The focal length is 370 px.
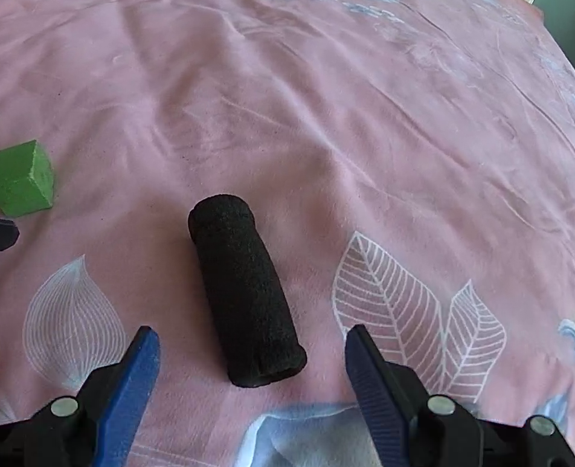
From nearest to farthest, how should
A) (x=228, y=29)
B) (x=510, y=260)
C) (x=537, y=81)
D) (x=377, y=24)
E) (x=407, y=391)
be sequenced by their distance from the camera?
(x=407, y=391), (x=510, y=260), (x=228, y=29), (x=377, y=24), (x=537, y=81)

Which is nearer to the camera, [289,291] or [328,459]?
[328,459]

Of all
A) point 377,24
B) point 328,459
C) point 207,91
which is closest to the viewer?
point 328,459

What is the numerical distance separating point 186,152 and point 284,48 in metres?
0.156

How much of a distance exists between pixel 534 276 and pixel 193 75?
286 millimetres

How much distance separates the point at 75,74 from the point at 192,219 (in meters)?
0.180

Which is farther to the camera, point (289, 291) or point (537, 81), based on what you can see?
point (537, 81)

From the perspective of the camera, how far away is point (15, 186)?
0.495 ft

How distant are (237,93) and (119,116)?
8.4cm

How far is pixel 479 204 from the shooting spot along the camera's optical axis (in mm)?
247

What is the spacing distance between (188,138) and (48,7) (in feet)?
0.981

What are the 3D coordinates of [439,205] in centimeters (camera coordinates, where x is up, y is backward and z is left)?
(1.9, -23.4, -10.2)

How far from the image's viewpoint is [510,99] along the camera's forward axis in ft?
1.274

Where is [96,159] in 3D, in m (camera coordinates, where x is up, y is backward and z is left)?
(0.045, -0.195, 0.111)

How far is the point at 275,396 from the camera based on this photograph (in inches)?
5.73

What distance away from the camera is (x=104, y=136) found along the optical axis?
206mm

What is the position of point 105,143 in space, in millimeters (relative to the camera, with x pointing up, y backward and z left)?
(56, -203, 110)

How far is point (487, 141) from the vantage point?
0.307 meters

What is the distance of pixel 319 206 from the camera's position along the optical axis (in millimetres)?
202

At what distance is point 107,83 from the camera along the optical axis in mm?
236

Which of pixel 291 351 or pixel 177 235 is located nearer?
pixel 291 351

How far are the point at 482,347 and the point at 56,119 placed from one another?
0.295 metres

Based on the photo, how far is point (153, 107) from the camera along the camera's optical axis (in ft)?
0.757
